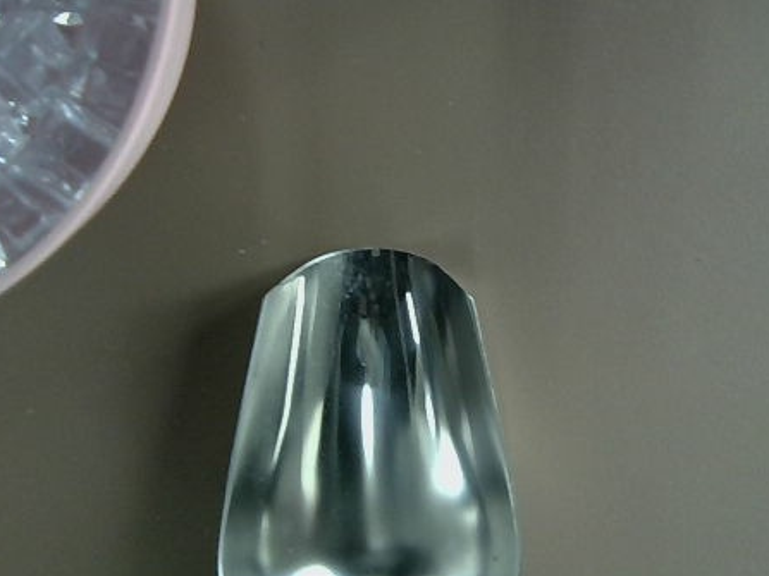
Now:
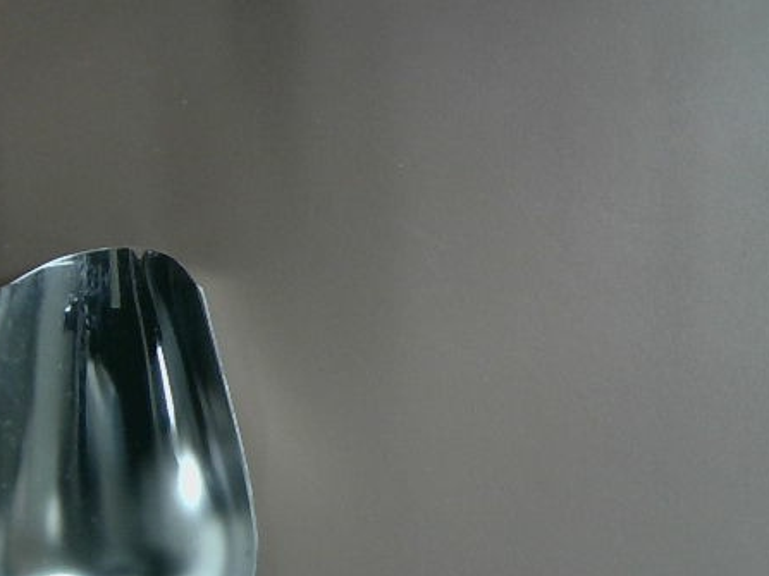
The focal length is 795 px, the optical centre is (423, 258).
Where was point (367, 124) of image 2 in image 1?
[636, 130]
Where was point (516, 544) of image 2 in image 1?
[751, 564]
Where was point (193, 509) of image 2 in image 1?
[450, 512]
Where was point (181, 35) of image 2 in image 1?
[452, 31]
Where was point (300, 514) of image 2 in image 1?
[534, 520]
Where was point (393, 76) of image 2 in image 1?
[668, 81]
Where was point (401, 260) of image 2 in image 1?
[659, 273]
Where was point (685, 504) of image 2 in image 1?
out of view
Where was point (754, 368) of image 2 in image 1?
out of view
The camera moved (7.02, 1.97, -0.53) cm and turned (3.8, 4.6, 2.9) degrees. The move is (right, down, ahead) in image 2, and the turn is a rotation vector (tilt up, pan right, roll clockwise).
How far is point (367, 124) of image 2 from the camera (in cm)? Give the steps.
In image 1: (636, 130)
Lens distortion: small
With the camera's turn undone = (636, 130) rotated by (-3.8, -4.6, -2.9) degrees = (562, 177)
Disparity in x = 562 - 367 = 195 px
Pixels from centre = 562 - 423 = 139 px
Depth = (focal length · move right - pixels from centre · move ahead) / disparity = (795 · 7.02 - 139 · (-0.53)) / 195 = (5580.9 - (-73.67)) / 195 = 5654.57 / 195 = 29.0 cm
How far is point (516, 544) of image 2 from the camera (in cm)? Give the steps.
In image 1: (751, 564)
Lens distortion: small
With the camera's turn undone = (751, 564) rotated by (-3.8, -4.6, -2.9) degrees = (702, 600)
Disparity in x = 702 - 516 = 186 px
Pixels from centre = 702 - 423 = 279 px
Depth = (focal length · move right - pixels from centre · move ahead) / disparity = (795 · 7.02 - 279 · (-0.53)) / 186 = (5580.9 - (-147.87)) / 186 = 5728.77 / 186 = 30.8 cm
